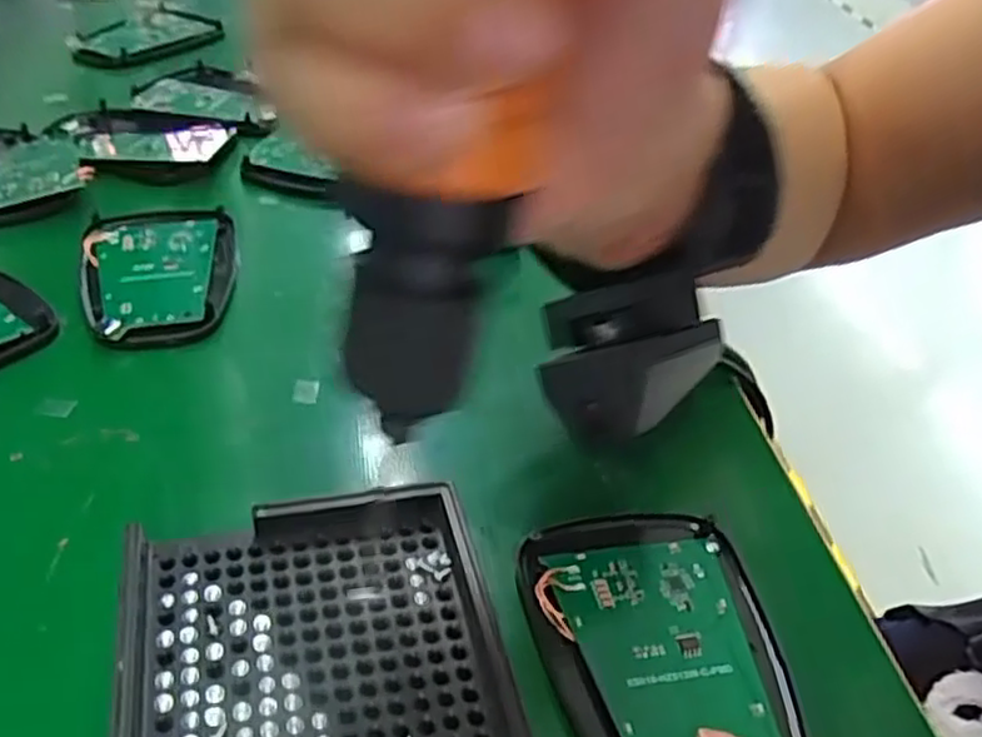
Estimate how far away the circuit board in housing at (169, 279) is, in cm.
33.9
